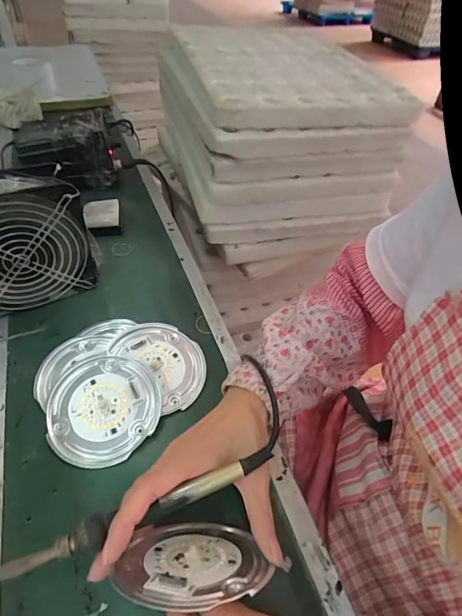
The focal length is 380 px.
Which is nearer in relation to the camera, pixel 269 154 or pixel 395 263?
pixel 395 263

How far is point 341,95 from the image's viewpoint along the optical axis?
0.660m

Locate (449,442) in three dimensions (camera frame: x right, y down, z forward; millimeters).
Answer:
(141, 87, 244)

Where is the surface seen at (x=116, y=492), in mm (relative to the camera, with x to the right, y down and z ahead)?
(-99, 160, 328)

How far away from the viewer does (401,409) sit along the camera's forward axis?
0.287 metres

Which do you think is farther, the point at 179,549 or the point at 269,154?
the point at 269,154

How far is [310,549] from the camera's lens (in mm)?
299

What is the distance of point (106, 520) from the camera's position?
24.5 centimetres

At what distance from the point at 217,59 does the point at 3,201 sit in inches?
23.00

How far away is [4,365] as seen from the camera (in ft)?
1.336

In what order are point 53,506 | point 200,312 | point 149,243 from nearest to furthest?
point 53,506
point 200,312
point 149,243

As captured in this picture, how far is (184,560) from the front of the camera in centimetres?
25.2

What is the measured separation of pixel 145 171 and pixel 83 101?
1.230 feet

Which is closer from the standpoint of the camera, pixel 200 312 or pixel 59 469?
pixel 59 469

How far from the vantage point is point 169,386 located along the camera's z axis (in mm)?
390

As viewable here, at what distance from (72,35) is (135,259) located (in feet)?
4.964

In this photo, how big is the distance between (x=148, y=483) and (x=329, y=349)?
0.212 m

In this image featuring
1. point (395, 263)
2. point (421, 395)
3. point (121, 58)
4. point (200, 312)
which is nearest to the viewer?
point (421, 395)

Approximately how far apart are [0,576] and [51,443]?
128 mm

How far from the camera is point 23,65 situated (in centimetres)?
90.8

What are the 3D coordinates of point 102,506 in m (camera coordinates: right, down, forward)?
(-0.108, 0.168, 0.320)

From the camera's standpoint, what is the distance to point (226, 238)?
70.0cm

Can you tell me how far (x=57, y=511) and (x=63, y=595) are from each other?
60mm
